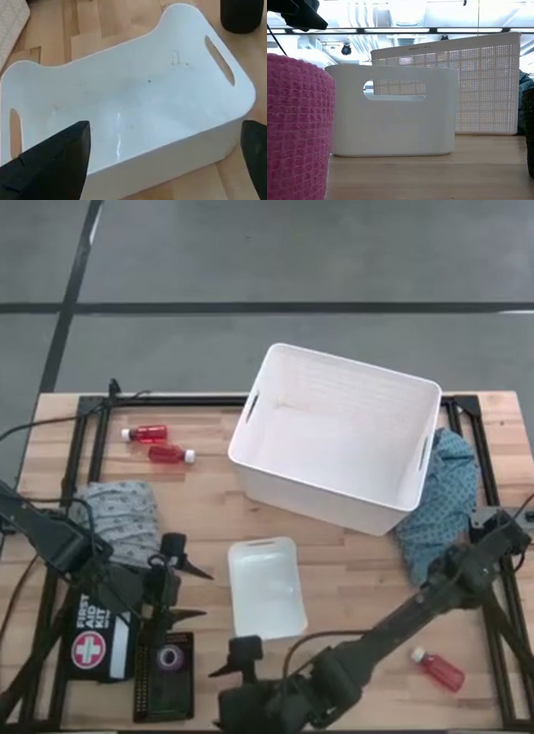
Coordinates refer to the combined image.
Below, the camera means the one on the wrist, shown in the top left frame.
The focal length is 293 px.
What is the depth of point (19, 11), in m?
0.43
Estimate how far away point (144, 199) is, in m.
0.26
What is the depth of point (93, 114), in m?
0.32
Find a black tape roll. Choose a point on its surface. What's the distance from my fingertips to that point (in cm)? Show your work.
Where the fingertips would meet: at (167, 131), depth ≈ 11.0 cm
Black tape roll: at (244, 2), depth ≈ 31.9 cm
Ahead = object depth - fingertip depth = 31.9 - 11.0 = 20.9 cm
Right of the fingertips ≈ 10.3 cm
Down from the fingertips ≈ -10.5 cm
Distance = √(ahead² + right² + down²) = √(20.9² + 10.3² + (-10.5)²) = 25.6 cm
